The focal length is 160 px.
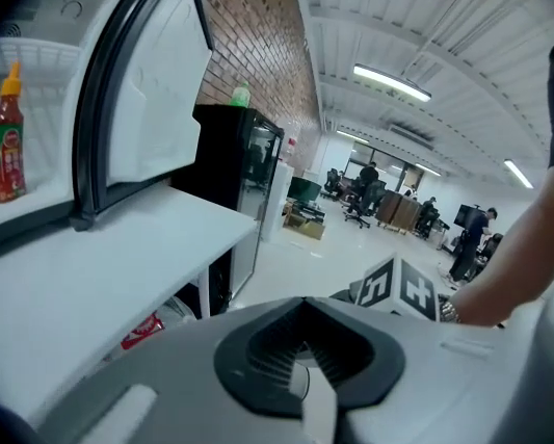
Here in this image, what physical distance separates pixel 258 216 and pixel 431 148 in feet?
16.54

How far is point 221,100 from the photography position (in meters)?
0.80

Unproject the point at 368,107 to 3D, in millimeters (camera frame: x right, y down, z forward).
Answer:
(2130, -2817, 2893)

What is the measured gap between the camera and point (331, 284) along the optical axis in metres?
1.33

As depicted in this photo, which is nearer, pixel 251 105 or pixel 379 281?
pixel 379 281

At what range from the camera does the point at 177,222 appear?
27.5 cm

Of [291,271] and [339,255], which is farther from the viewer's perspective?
[339,255]

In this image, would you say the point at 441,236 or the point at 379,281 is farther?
the point at 441,236

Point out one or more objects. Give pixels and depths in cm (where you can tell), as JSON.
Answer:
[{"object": "green-capped bottle", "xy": [240, 95], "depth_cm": 68.1}, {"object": "red sauce bottle", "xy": [5, 146]}]

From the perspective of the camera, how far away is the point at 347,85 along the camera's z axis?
7.822 ft

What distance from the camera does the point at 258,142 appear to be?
61.1 cm

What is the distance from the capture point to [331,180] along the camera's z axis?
4618 millimetres

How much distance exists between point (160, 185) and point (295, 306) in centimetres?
50.9

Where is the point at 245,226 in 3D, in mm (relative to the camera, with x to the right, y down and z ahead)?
(-66, 9, 331)

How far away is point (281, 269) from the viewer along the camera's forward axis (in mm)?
1361

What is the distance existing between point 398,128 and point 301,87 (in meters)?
3.04

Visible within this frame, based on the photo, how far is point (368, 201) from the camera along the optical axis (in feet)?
10.14

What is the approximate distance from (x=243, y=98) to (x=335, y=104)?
3996mm
